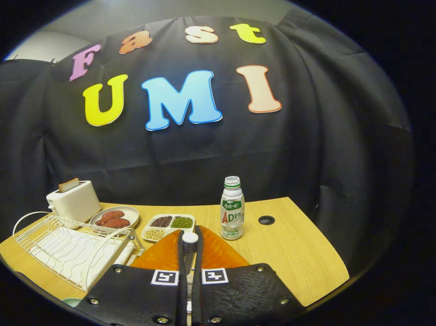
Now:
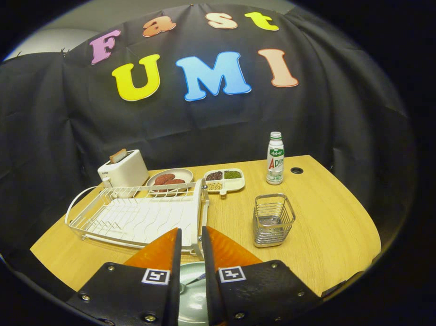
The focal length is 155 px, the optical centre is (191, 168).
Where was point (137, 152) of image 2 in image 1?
[88, 183]
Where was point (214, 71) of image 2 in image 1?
[181, 94]
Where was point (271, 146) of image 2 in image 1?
[225, 196]
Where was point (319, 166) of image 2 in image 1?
[298, 213]
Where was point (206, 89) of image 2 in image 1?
[169, 117]
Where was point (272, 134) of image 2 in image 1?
[227, 180]
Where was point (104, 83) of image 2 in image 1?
[75, 102]
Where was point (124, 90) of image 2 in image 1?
[90, 113]
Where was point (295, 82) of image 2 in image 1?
[277, 106]
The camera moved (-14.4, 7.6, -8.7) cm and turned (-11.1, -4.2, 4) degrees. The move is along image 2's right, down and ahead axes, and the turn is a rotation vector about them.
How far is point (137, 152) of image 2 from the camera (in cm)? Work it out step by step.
Match in image 1: (88, 183)
Lens distortion: too large to triangulate
Estimated depth ~ 66.8 cm
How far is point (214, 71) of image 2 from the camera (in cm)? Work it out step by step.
Match in image 1: (181, 94)
Lens distortion: too large to triangulate
Estimated depth ~ 61.7 cm
